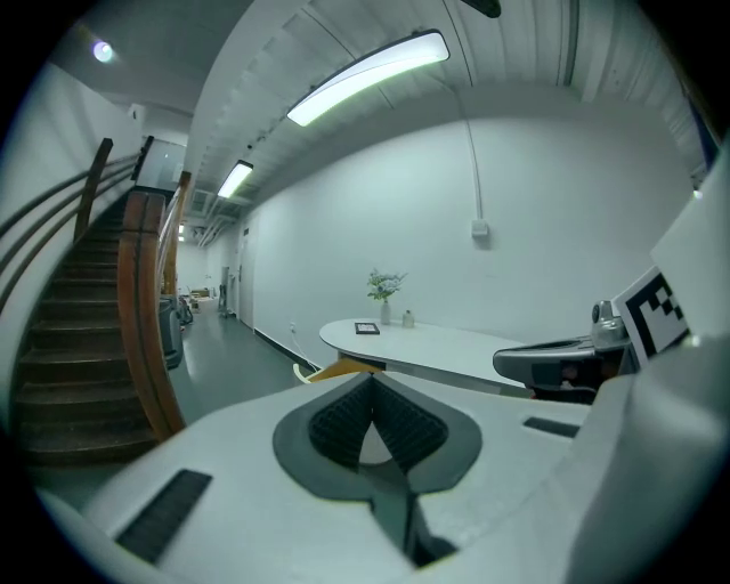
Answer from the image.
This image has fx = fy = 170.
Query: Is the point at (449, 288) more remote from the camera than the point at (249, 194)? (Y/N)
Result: N
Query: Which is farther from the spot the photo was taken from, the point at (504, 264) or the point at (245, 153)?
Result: the point at (245, 153)
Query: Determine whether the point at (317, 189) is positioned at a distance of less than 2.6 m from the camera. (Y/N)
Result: Y
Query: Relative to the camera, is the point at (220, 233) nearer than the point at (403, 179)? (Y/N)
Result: N
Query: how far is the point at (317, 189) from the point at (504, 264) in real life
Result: 1.78 m
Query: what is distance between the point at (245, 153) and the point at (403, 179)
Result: 2.15 m
